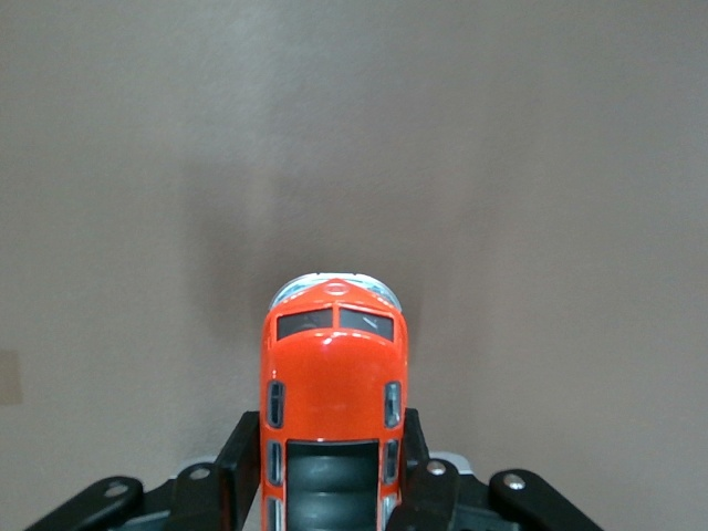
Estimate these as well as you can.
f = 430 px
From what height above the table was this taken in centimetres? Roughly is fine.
It's 18 centimetres up.
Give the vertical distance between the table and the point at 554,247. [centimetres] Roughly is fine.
Its height is 0 centimetres.
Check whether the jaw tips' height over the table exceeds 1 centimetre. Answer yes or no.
Yes.
